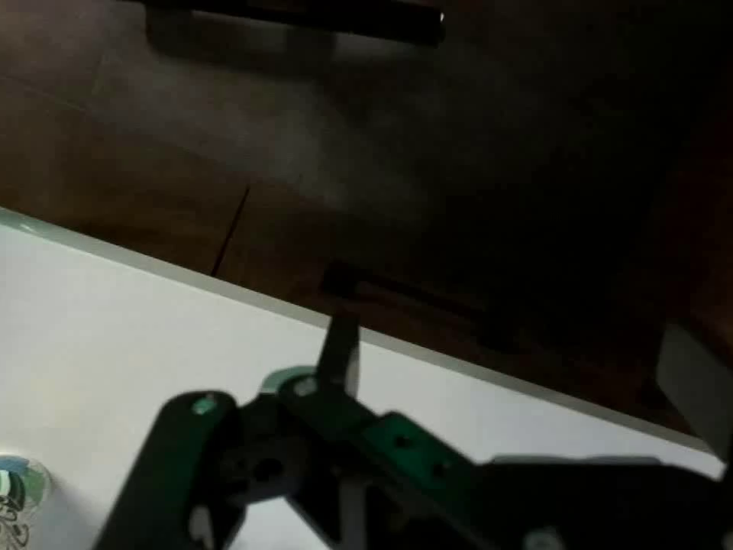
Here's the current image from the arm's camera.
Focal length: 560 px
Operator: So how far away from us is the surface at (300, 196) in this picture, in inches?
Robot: 49.1 in
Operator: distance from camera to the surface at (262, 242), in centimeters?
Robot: 126.1 cm
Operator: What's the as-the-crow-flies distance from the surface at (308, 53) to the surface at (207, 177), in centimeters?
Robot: 33.3 cm
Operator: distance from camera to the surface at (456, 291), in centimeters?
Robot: 137.4 cm
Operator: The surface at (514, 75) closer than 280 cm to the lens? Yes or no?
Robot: Yes
